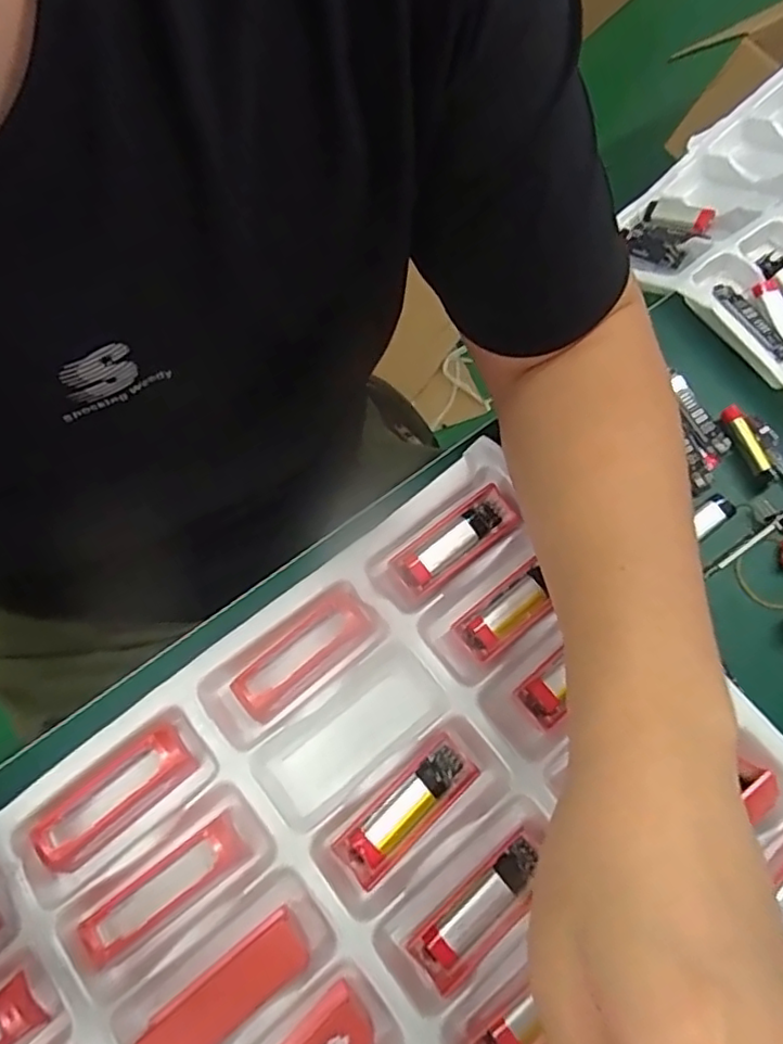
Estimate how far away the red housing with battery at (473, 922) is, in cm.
31.3
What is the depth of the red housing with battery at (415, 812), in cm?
32.9
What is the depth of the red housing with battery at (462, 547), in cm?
37.8
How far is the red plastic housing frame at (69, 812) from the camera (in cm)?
32.6
